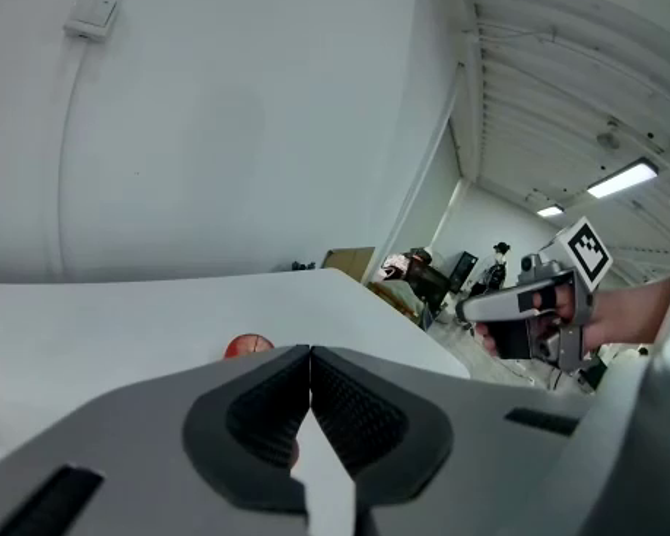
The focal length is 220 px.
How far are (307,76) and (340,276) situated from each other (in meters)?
0.669

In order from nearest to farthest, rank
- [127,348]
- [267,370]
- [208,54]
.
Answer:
[267,370]
[127,348]
[208,54]

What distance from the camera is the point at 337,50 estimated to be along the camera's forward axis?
19.65 inches

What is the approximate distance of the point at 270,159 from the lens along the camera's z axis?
1.867 feet

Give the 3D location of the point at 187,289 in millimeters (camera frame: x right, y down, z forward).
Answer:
(-322, 55, 424)

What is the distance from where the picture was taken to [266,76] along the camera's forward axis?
40.6 centimetres

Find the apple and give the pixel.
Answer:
(248, 348)

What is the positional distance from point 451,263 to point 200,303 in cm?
609.6

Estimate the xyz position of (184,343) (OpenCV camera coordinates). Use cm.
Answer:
(-24.9, 13.5, 31.7)

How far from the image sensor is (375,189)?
121.0cm

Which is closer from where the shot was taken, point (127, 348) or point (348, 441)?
point (348, 441)

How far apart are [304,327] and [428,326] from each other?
1345 mm

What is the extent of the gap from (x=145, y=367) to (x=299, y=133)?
689 millimetres

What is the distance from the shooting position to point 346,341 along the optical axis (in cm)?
51.4

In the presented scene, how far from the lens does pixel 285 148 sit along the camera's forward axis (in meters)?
0.586

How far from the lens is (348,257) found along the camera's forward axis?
52.95 inches

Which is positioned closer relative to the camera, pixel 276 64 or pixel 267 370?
pixel 267 370

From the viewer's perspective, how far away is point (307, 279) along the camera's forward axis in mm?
697
